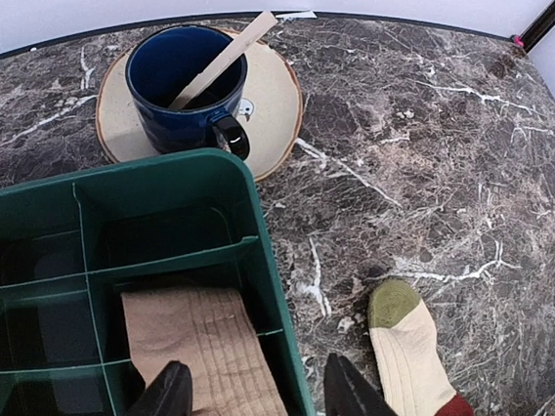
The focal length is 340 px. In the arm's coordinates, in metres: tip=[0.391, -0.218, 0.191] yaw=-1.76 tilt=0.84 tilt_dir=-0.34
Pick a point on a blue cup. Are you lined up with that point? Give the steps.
Blue cup: pixel (166, 61)
Going straight down, the gripper lands at: (229, 352)
Offset right in the image ≈ -0.055 m
Offset up in the image ≈ 0.221 m
Image right, in the arm's axes = (cos(yaw), sin(yaw)) = (cos(-1.76), sin(-1.76)) = (-0.188, -0.982)
Image up, in the arm's axes = (-sin(yaw), cos(yaw)) = (0.982, -0.188)
Move = offset right * image right + offset up * image up = -0.055 * (-0.188, -0.982) + 0.221 * (0.982, -0.188) = (0.227, 0.012) m
Goal = tip + move = (0.391, -0.218) + (0.227, 0.012) = (0.618, -0.206) m
Length of the move = sqrt(0.227^2 + 0.012^2) = 0.227 m
Lined up (within 0.02 m)? 0.227 >= 0.02, so no
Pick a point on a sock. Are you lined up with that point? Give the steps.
Sock: pixel (420, 395)
Going straight down, the gripper lands at: (229, 352)
Offset right in the image ≈ 0.175 m
Offset up in the image ≈ -0.060 m
Image right, in the arm's axes = (cos(yaw), sin(yaw)) = (cos(-1.76), sin(-1.76)) = (-0.188, -0.982)
Image up, in the arm's axes = (-sin(yaw), cos(yaw)) = (0.982, -0.188)
Move = offset right * image right + offset up * image up = 0.175 * (-0.188, -0.982) + (-0.060) * (0.982, -0.188) = (-0.092, -0.161) m
Goal = tip + move = (0.391, -0.218) + (-0.092, -0.161) = (0.299, -0.379) m
Length of the move = sqrt((-0.092)^2 + (-0.161)^2) = 0.185 m
Lined up (within 0.02 m)? 0.185 >= 0.02, so no
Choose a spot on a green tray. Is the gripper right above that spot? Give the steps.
Green tray: pixel (45, 253)
Going straight down, the gripper lands at: (229, 352)
Offset right in the image ≈ -0.157 m
Offset up in the image ≈ 0.070 m
Image right, in the arm's axes = (cos(yaw), sin(yaw)) = (cos(-1.76), sin(-1.76)) = (-0.188, -0.982)
Image up, in the arm's axes = (-sin(yaw), cos(yaw)) = (0.982, -0.188)
Move = offset right * image right + offset up * image up = -0.157 * (-0.188, -0.982) + 0.070 * (0.982, -0.188) = (0.098, 0.141) m
Goal = tip + move = (0.391, -0.218) + (0.098, 0.141) = (0.489, -0.077) m
Length of the move = sqrt(0.098^2 + 0.141^2) = 0.172 m
Lined up (within 0.02 m)? 0.172 >= 0.02, so no
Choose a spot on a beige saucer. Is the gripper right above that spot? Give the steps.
Beige saucer: pixel (271, 107)
Going straight down, the gripper lands at: (229, 352)
Offset right in the image ≈ 0.044 m
Offset up in the image ≈ 0.218 m
Image right, in the arm's axes = (cos(yaw), sin(yaw)) = (cos(-1.76), sin(-1.76)) = (-0.188, -0.982)
Image up, in the arm's axes = (-sin(yaw), cos(yaw)) = (0.982, -0.188)
Move = offset right * image right + offset up * image up = 0.044 * (-0.188, -0.982) + 0.218 * (0.982, -0.188) = (0.206, -0.084) m
Goal = tip + move = (0.391, -0.218) + (0.206, -0.084) = (0.597, -0.302) m
Length of the move = sqrt(0.206^2 + (-0.084)^2) = 0.222 m
Lined up (within 0.02 m)? 0.222 >= 0.02, so no
